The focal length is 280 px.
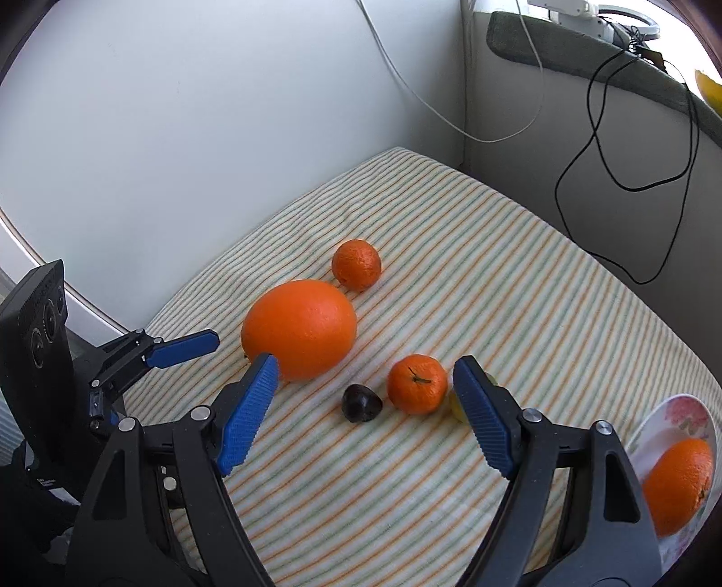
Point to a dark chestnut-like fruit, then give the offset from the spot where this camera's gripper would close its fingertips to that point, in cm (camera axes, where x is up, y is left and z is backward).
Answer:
(360,403), offset (-3.2, 0.3, -2.5)

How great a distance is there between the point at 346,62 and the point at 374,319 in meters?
0.28

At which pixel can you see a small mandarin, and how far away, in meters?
[357, 264], 0.198 meters

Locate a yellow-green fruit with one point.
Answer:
(457,404)

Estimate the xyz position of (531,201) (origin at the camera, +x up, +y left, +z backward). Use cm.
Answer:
(15.2, -29.9, -41.0)

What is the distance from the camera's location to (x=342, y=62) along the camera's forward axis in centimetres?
23.0

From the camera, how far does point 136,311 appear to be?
23.5 centimetres

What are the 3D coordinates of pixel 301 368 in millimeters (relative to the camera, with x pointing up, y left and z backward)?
(-48, 37, -157)

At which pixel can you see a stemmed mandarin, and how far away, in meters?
(416, 384), 0.148 meters

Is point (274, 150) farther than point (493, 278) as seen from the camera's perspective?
Yes

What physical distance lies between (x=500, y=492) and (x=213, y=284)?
0.30m

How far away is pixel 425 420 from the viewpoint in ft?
0.52

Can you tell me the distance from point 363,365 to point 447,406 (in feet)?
0.21

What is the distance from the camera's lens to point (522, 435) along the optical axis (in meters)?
0.06

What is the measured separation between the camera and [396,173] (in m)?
0.30

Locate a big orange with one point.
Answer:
[299, 328]

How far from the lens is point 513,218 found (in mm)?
234

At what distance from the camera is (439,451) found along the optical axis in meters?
0.14

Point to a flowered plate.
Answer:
(686, 411)

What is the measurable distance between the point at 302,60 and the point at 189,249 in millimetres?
229

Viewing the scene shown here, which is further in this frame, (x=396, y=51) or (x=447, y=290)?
(x=396, y=51)

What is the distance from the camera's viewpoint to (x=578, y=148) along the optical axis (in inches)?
10.79

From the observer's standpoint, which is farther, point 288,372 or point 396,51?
point 396,51
